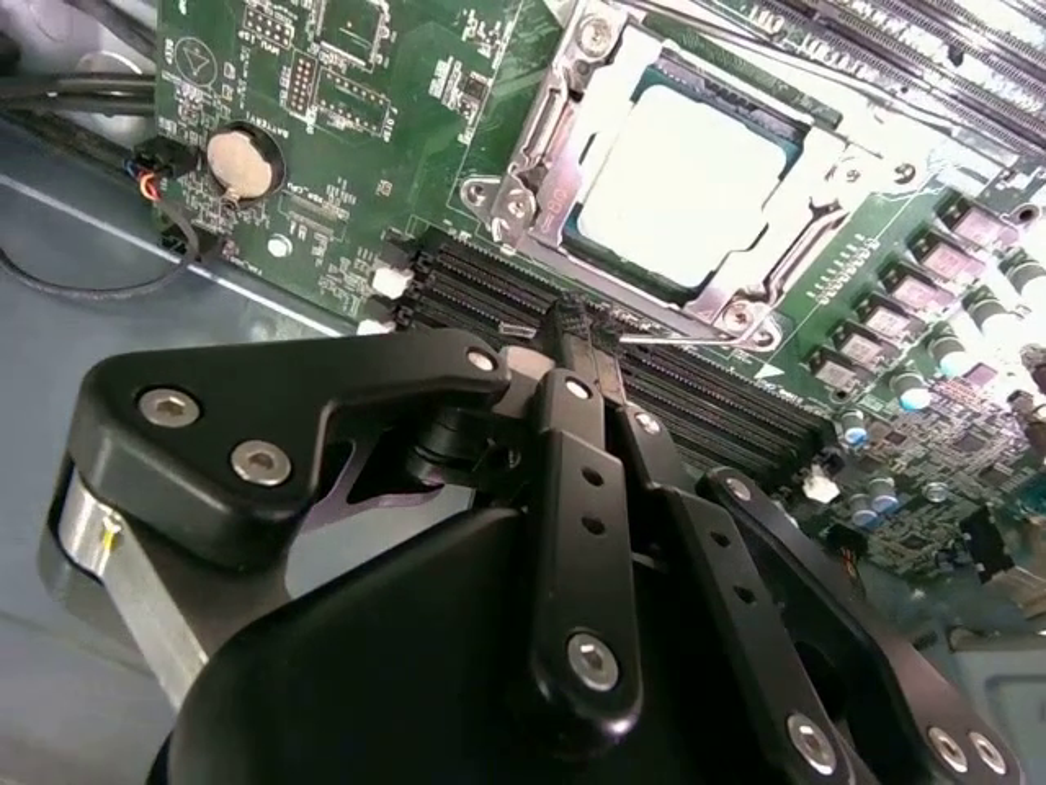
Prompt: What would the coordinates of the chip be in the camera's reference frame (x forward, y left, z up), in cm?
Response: (16.3, -4.0, 5.2)

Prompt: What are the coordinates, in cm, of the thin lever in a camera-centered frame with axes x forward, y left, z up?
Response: (19.6, -5.0, 1.5)

